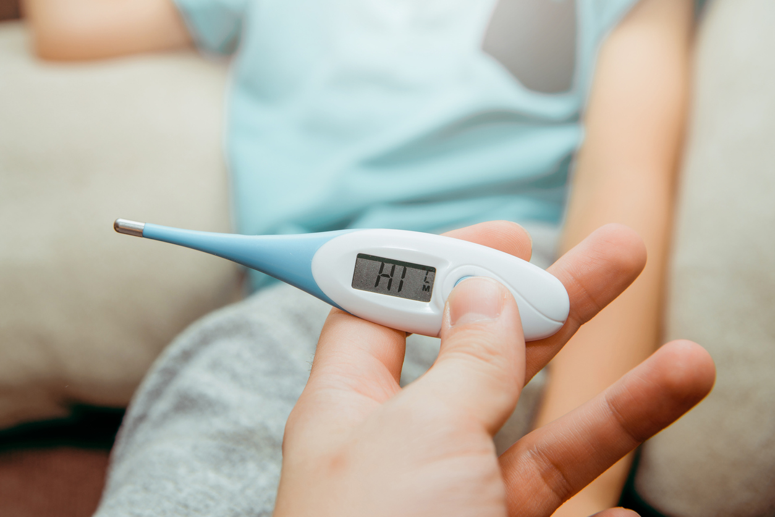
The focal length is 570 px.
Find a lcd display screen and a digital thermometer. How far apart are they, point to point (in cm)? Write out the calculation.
Lcd display screen: at (393, 277), depth ≈ 15.4 cm
Digital thermometer: at (383, 272), depth ≈ 15.4 cm
Offset across the image ≈ 0.3 cm
Depth offset = 15.4 - 15.4 = 0.0 cm
Distance = sqrt(offset across the image^2 + depth offset^2) = sqrt(0.3^2 + 0.0^2) = 0.3 cm
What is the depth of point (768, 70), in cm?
17.9
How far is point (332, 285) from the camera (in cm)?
15.5
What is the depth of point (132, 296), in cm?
21.3
